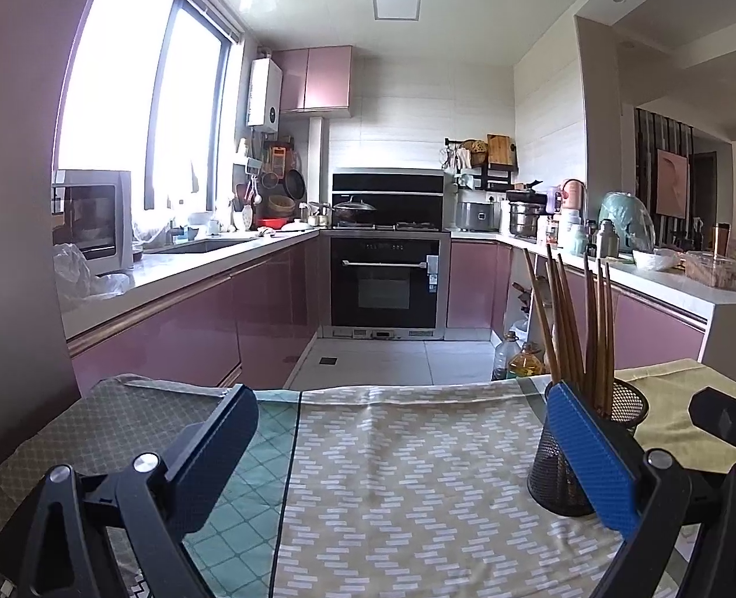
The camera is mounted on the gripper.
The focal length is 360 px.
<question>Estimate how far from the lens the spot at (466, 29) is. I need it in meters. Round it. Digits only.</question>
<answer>1.9</answer>
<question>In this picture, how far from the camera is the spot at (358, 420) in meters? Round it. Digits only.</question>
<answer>0.4</answer>
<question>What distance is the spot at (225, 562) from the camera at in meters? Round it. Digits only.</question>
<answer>0.2</answer>
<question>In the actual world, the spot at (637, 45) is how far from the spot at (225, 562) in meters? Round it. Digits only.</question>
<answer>3.2</answer>
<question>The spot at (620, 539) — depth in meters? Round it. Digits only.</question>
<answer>0.2</answer>
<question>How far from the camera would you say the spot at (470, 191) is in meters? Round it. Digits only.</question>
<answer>2.7</answer>
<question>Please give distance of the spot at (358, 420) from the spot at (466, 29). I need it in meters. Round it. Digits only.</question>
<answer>2.6</answer>
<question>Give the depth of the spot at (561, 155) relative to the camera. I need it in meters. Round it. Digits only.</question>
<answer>1.8</answer>
